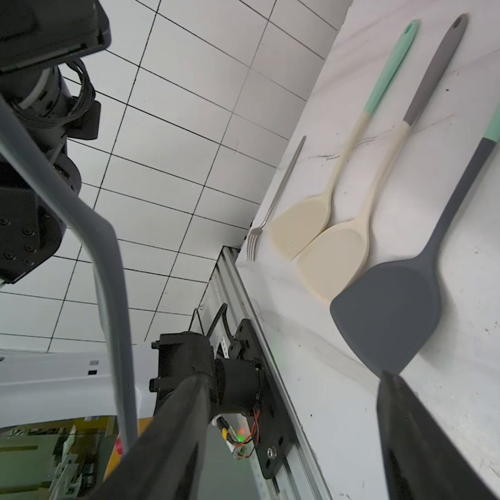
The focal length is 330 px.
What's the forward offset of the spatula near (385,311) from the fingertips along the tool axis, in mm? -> about 161 mm
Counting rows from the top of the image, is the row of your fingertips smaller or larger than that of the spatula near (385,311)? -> larger
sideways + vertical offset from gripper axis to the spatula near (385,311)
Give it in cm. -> 8.4 cm right / 12.1 cm down
